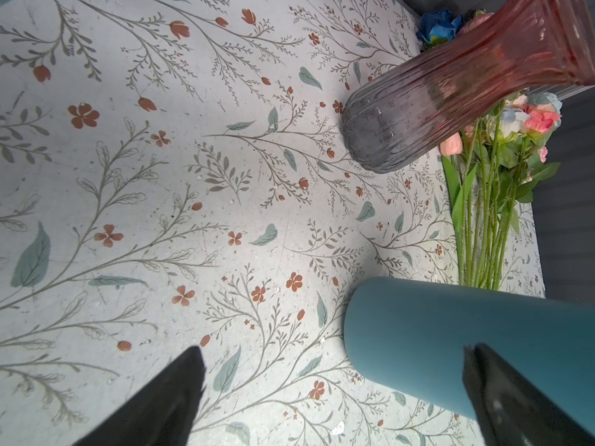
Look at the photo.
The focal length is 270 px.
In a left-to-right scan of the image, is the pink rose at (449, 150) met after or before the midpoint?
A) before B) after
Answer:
B
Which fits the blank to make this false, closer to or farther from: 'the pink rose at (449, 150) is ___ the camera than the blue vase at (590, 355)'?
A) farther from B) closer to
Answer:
B
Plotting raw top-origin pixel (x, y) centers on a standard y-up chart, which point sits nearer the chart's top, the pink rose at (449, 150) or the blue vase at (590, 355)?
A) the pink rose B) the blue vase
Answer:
B
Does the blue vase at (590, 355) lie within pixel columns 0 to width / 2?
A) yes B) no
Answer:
B
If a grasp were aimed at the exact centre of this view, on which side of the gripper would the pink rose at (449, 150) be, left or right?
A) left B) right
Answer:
B
